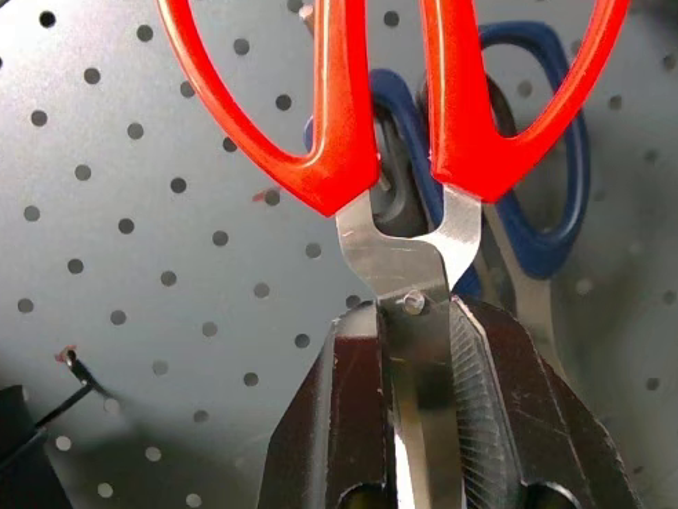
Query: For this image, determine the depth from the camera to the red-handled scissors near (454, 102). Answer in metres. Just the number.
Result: 0.090
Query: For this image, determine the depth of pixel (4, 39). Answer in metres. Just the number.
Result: 0.221
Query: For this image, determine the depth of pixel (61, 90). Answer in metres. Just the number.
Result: 0.222
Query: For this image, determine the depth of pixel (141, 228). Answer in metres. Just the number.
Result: 0.225
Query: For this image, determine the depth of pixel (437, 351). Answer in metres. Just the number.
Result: 0.095
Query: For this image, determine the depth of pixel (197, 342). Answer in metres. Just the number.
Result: 0.228
